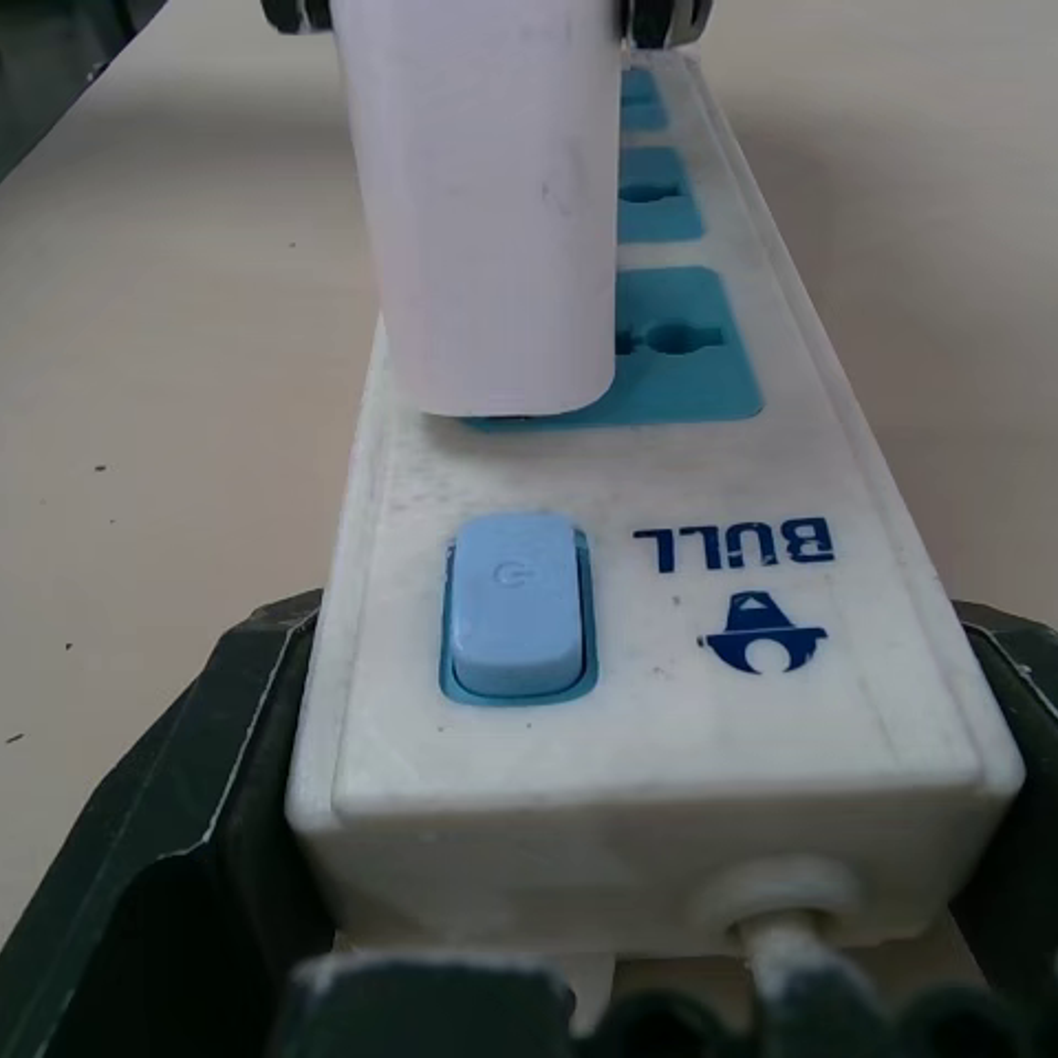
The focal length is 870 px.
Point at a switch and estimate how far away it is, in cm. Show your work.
Position in the image: (510, 605)
Endpoints: (444, 606), (589, 606)
Size in pixels = 589 - 444 = 145 px
Physical size ≈ 1.2 cm
Distance from the camera = focal length × physical size / size in pixels = 870 × 1.2 / 145 = 7.2 cm
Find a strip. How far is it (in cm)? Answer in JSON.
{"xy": [735, 642], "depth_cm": 7.1}
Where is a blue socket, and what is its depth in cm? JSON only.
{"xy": [682, 353], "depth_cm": 10.6}
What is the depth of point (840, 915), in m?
0.07
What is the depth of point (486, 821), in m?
0.06
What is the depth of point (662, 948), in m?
0.08
